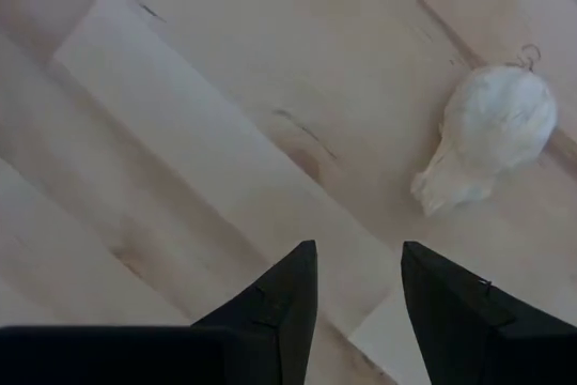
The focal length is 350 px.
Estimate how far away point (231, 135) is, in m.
0.160
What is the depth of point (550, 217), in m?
0.163
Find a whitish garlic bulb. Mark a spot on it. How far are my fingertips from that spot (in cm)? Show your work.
Where the fingertips would meet: pixel (363, 254), depth: about 10.9 cm
Whitish garlic bulb: pixel (496, 127), depth: about 13.1 cm
Forward = object depth - fingertip depth = 13.1 - 10.9 = 2.2 cm
Right of the fingertips: about 5.2 cm
Down from the fingertips: about -4.4 cm
Distance = sqrt(forward^2 + right^2 + down^2) = sqrt(2.2^2 + 5.2^2 + (-4.4)^2) = 7.2 cm
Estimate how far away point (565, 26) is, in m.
0.155
